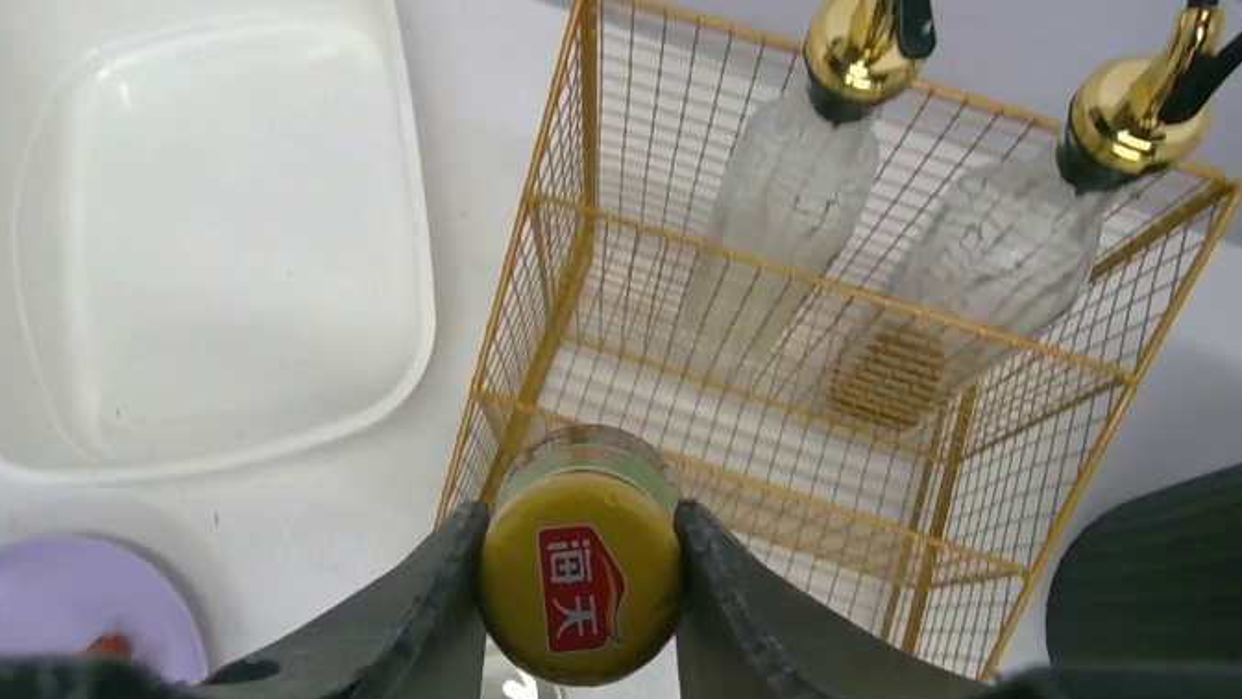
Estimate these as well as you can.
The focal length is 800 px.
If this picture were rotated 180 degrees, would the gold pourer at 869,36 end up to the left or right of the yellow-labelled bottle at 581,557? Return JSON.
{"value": "left"}
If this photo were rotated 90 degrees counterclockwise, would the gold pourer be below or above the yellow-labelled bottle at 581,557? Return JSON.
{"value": "above"}
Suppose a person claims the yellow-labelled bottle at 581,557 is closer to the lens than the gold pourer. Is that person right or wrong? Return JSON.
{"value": "right"}
